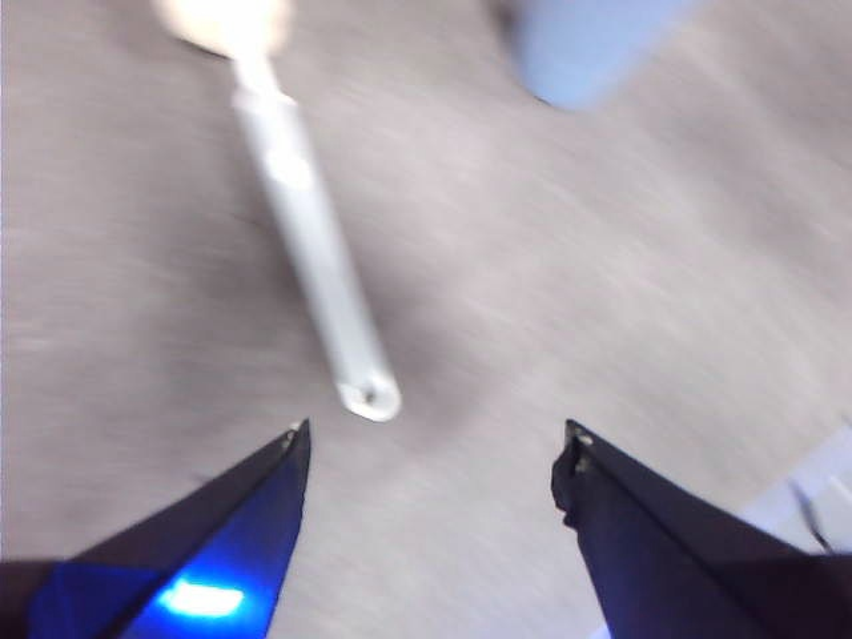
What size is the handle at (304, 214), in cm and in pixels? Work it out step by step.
True size ≈ 17.5 cm
Edges: (259, 88), (379, 420)
Size in the image = √((379 − 259)² + (420 − 88)²) = 353 px
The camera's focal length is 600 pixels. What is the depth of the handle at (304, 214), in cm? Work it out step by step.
Distance from the camera = focal length × true size / size in the image = 600 × 17.5 / 353 = 29.7 cm
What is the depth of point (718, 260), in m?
0.332
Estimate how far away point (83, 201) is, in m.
0.281
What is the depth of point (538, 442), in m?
0.284
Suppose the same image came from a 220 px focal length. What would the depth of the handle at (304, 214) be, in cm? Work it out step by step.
Distance from the camera = focal length × true size / size in the image = 220 × 17.5 / 353 = 10.9 cm
